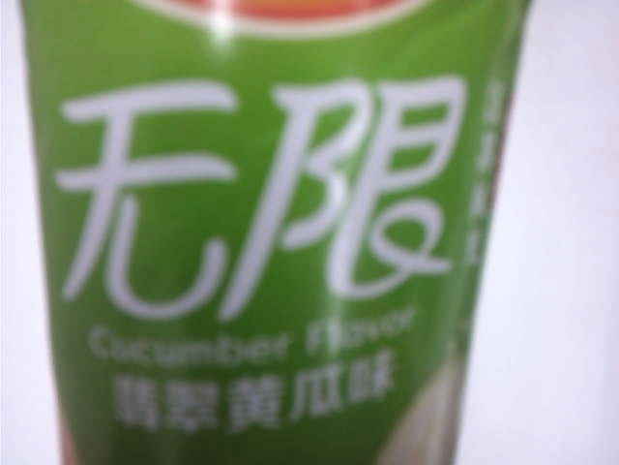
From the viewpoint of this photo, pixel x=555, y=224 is 25.8 cm away.
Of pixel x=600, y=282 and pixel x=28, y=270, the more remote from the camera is pixel x=28, y=270.
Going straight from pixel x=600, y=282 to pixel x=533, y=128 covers 9.7 cm.
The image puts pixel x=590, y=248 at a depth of 25.5 cm.
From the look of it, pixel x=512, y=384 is 26.4 cm from the camera.
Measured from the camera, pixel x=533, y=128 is 25.8 cm away.
